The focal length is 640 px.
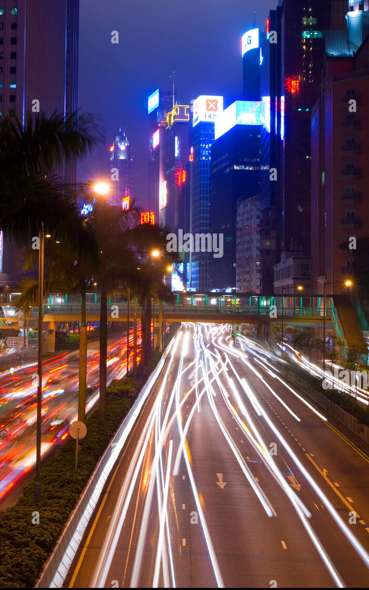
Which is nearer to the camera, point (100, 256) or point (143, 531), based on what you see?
point (100, 256)

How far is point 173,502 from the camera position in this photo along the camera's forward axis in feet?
66.2

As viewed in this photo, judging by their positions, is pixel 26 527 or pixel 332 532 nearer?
pixel 26 527

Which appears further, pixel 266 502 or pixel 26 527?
pixel 266 502

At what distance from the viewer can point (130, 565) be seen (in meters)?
14.9

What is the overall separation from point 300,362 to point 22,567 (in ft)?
190

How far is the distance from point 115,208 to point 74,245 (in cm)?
1632

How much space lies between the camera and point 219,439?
30.1 meters

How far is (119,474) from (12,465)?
436 centimetres

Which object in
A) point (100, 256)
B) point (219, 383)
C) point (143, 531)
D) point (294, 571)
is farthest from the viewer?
point (219, 383)

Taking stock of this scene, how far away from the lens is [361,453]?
27.7 metres

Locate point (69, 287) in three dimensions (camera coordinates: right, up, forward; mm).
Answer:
(-4675, 330, 26026)

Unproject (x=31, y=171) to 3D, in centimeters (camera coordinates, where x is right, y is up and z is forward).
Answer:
(-293, 237, 1213)

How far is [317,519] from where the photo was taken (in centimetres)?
1875

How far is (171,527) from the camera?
17.9 meters

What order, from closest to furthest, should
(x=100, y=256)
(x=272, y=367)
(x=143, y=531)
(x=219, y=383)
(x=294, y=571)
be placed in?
1. (x=100, y=256)
2. (x=294, y=571)
3. (x=143, y=531)
4. (x=219, y=383)
5. (x=272, y=367)

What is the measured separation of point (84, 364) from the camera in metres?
25.8

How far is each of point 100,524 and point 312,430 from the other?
56.4 ft

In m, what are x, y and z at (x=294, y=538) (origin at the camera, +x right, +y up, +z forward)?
(2.93, -6.46, 17.12)

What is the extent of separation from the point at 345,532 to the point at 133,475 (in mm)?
8332

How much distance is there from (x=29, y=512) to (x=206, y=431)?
54.8ft

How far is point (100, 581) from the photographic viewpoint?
13871mm

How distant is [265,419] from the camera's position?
35693mm
